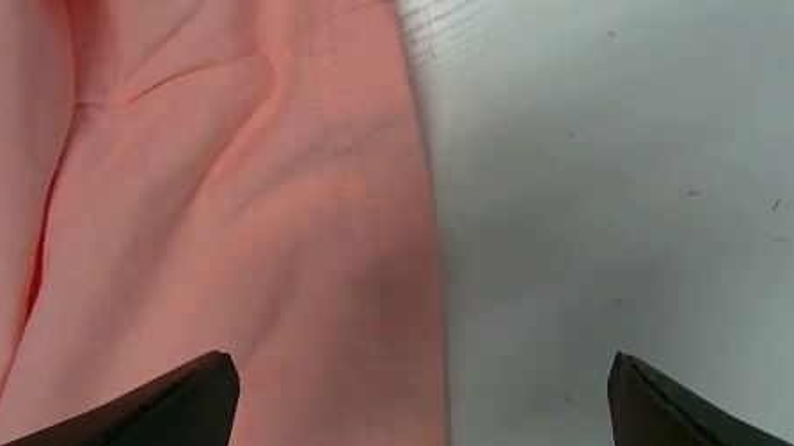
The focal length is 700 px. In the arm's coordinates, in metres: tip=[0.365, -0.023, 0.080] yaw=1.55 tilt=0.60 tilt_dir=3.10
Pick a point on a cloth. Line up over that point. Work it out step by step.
Cloth: pixel (153, 151)
Where the gripper would land: (428, 287)
Gap right in the image ≈ -0.079 m
Gap up in the image ≈ 0.040 m
Image right, in the arm's axes = (cos(yaw), sin(yaw)) = (cos(1.55), sin(1.55)) = (0.021, 1.000)
Image up, in the arm's axes = (-sin(yaw), cos(yaw)) = (-1.000, 0.021)
Move = gap right · image right + gap up · image up = -0.079 · (0.021, 1.000) + 0.040 · (-1.000, 0.021) = (-0.042, -0.078) m
Goal = tip + move = (0.365, -0.023) + (-0.042, -0.078) = (0.323, -0.101) m
Length of the move = √((-0.042)² + (-0.078)²) = 0.089 m
Lined up before moving (within 0.02 m)? 0.089 ≥ 0.02, so no
